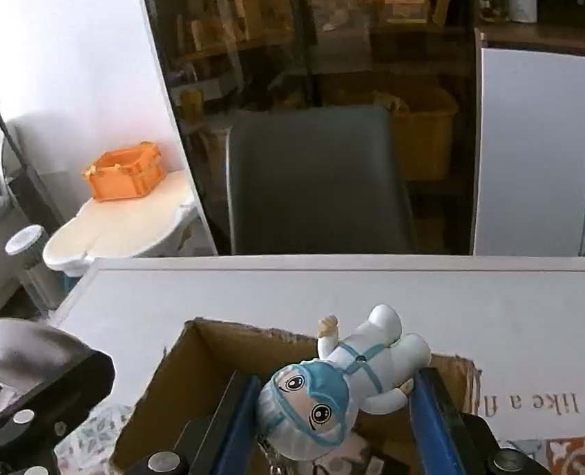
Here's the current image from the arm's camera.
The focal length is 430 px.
distance camera to the spot at (140,15): 138.8 cm
the silver case at (18,347)-the small figurine at (329,399) closer to camera: the small figurine
the small figurine at (329,399) ↔ the spot at (532,314) distance: 47.5 cm
less depth (the white table at (536,309) vs the spot at (386,355)): the spot at (386,355)
farther from viewpoint the spot at (200,264) vs the spot at (496,287): the spot at (200,264)
closer: the spot at (209,197) or the spot at (328,160): the spot at (328,160)
measured distance the white table at (536,309) to the silver case at (18,347): 54.1 cm
